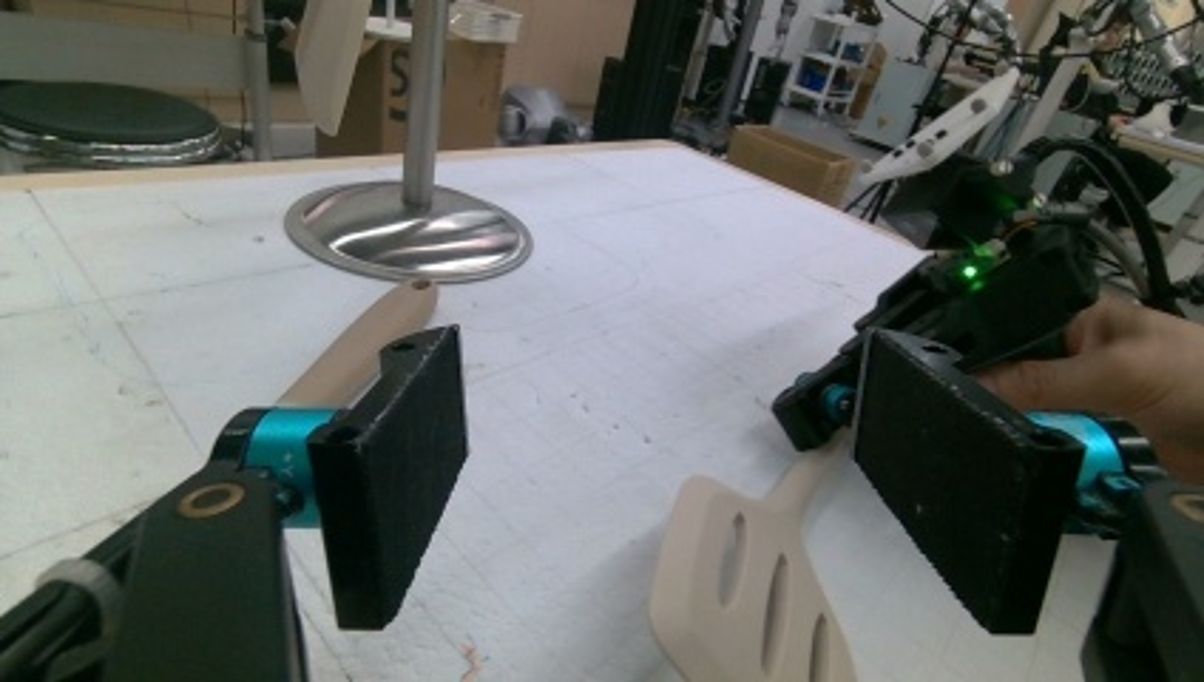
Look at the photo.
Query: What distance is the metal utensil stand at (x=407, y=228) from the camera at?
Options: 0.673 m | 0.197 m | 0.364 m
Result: 0.364 m
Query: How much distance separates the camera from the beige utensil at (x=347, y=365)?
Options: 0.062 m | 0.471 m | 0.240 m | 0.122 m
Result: 0.240 m
